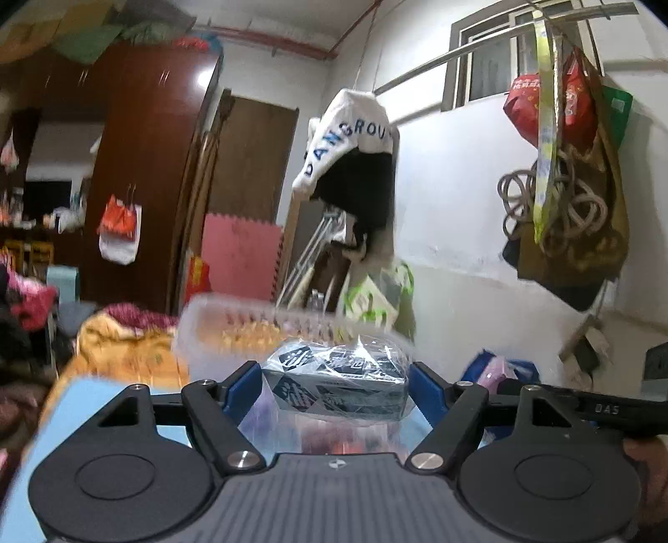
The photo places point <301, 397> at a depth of 0.14 m.
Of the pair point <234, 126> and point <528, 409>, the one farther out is point <234, 126>.
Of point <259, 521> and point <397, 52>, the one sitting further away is point <397, 52>.
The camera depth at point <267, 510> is 0.05 m.
